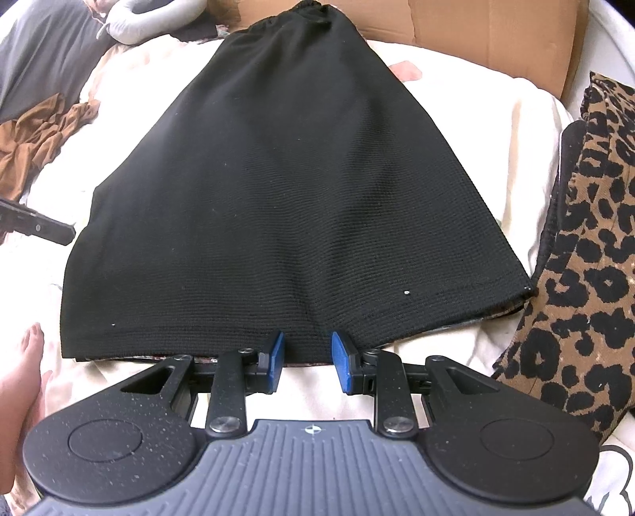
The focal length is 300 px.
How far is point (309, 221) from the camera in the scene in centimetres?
19.0

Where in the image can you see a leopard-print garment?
(587, 246)

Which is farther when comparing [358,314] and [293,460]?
[358,314]

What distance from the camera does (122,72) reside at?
0.448m

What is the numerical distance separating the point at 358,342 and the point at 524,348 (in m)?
0.089

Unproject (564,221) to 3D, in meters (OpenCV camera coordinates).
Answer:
(0.153, -0.030, 0.132)

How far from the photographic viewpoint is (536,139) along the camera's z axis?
0.626 feet

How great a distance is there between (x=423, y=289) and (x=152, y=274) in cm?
18.4

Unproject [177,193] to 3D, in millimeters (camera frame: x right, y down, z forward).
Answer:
(-117, -66, 225)

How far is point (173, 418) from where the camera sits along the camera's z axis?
0.057 metres

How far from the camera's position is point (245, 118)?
0.253m

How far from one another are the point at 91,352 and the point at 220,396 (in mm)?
155

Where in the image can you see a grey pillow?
(134, 24)

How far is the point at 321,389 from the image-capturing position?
15.0cm

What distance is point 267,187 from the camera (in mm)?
210

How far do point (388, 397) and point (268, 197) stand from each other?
0.169 m

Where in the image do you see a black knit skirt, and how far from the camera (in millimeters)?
(286, 190), 206 millimeters

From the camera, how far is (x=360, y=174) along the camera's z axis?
0.651 ft

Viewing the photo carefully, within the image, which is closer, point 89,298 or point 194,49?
point 89,298

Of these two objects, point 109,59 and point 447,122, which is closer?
point 447,122
